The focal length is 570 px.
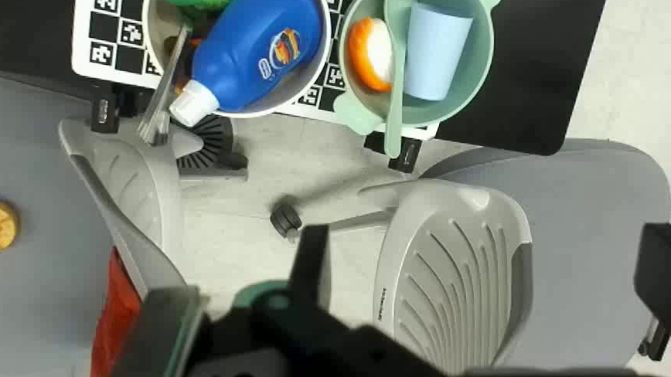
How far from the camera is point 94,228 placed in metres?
0.882

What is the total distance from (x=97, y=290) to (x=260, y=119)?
0.534 metres

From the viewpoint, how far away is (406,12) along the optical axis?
1.501 feet

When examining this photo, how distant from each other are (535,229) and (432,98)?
0.477 m

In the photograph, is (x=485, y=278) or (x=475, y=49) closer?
(x=475, y=49)

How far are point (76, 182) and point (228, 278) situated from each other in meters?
0.633

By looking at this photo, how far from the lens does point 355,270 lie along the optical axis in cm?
145.8

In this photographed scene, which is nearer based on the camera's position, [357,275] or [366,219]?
[366,219]

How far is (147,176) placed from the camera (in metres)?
0.762

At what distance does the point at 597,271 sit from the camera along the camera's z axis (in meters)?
0.910

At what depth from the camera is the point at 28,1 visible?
0.511m

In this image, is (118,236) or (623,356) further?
(623,356)

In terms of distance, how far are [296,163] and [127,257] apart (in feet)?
2.899

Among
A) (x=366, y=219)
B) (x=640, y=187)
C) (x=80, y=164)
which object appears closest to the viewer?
(x=80, y=164)

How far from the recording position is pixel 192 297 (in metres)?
0.120

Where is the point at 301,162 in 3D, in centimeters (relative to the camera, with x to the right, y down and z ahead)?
(-7.9, -6.1, 135.0)

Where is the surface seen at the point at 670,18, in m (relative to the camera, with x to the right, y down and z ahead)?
(0.809, -0.412, 1.303)

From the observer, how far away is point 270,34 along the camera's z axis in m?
0.423

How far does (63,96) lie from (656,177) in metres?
0.891

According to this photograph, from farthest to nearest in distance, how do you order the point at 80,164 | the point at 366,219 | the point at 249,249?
the point at 249,249
the point at 366,219
the point at 80,164

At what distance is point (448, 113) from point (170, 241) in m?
0.489

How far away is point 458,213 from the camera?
28.27 inches

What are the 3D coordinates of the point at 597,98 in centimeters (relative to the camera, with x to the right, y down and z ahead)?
(64.4, -22.2, 134.5)
